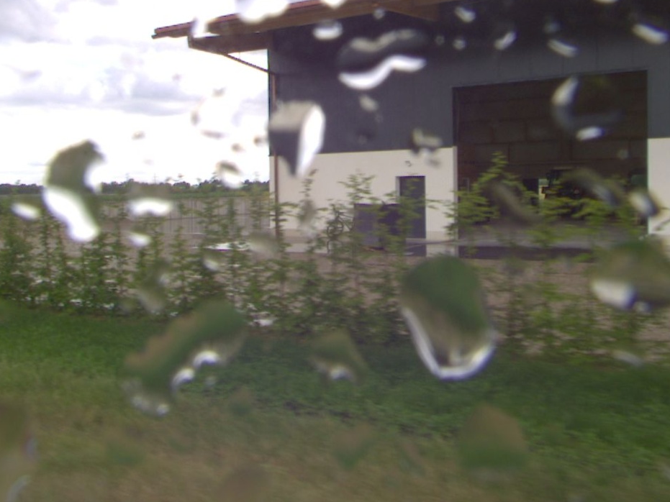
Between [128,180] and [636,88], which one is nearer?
[128,180]

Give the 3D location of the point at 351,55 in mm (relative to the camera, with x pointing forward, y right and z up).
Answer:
(25511, 591, 6901)

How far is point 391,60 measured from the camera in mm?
24802

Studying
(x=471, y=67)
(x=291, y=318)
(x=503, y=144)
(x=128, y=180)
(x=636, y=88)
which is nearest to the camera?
(x=291, y=318)

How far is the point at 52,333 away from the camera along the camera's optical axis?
29.9 ft

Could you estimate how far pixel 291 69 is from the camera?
87.9 feet

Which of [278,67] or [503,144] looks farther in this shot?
[503,144]

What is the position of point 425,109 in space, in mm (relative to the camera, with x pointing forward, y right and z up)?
(24355, 3134, 4728)

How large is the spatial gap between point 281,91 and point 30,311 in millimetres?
18439

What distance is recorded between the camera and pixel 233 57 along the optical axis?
2459cm

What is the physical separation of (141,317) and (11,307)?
7.62 feet

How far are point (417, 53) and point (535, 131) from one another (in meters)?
21.9

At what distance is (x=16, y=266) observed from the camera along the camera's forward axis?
34.5 ft

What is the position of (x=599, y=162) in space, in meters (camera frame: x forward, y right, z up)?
(42.19, 15.60, 5.04)

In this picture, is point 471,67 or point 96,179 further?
point 471,67

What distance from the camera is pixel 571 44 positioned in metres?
21.9

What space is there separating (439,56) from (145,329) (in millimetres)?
17892

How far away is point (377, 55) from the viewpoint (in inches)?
986

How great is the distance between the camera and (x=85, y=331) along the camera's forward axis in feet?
29.4

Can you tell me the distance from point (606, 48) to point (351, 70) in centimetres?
869

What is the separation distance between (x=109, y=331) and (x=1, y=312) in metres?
2.41

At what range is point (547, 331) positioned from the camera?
22.5 feet

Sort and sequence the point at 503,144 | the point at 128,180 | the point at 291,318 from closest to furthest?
the point at 291,318 → the point at 128,180 → the point at 503,144
